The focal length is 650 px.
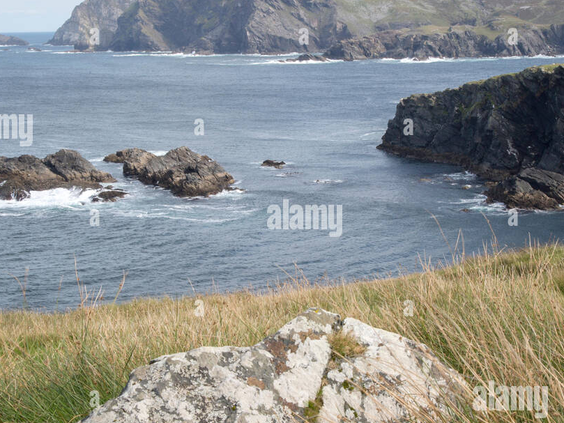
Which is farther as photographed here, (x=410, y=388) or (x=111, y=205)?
(x=111, y=205)

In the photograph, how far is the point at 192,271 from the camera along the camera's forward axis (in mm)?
39003

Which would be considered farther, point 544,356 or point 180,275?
point 180,275

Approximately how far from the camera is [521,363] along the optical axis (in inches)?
167

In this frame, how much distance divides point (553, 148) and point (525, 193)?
31.1 ft

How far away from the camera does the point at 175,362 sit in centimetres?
516

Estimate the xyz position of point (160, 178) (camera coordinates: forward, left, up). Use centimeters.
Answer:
(6028, 1107, 302)

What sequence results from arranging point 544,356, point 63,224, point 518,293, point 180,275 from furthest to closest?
point 63,224 → point 180,275 → point 518,293 → point 544,356

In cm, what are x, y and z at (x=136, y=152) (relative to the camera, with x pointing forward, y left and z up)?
(6558, 1441, 583)

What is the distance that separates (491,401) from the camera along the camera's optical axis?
417cm

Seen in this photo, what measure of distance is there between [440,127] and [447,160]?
13.9ft

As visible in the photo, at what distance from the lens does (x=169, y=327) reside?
755 centimetres

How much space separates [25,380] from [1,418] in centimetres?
69

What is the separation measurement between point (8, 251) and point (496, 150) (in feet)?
148

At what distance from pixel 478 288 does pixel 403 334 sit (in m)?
1.46

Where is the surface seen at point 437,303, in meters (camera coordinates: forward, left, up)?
(8.21, -1.99, -1.17)

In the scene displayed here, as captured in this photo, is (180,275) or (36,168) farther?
(36,168)

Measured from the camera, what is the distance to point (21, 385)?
6.63 metres

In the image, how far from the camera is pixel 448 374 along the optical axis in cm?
465

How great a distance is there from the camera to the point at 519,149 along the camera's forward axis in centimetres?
6315

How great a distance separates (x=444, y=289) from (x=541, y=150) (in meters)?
58.8

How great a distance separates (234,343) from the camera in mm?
7151

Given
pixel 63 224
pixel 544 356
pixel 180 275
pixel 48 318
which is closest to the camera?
pixel 544 356
